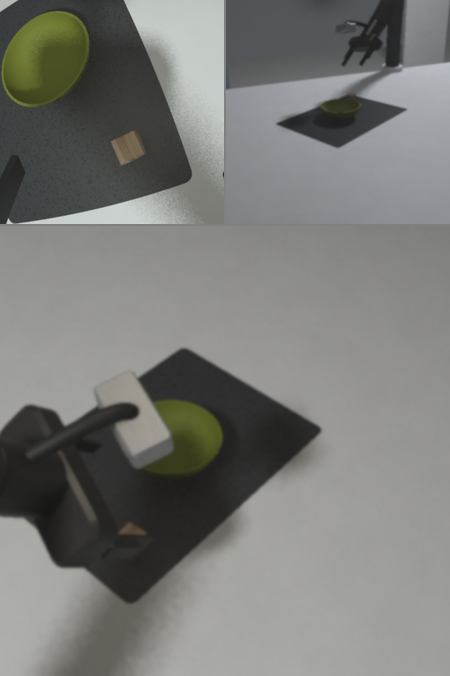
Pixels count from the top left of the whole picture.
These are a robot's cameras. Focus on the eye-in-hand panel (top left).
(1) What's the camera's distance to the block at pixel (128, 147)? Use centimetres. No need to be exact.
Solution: about 19 centimetres
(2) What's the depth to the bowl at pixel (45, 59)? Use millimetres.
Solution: about 252 millimetres
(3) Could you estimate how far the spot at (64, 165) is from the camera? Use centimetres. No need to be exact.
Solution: about 23 centimetres
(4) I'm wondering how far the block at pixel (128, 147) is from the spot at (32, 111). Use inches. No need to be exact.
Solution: about 5 inches
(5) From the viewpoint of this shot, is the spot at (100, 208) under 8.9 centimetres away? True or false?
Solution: false
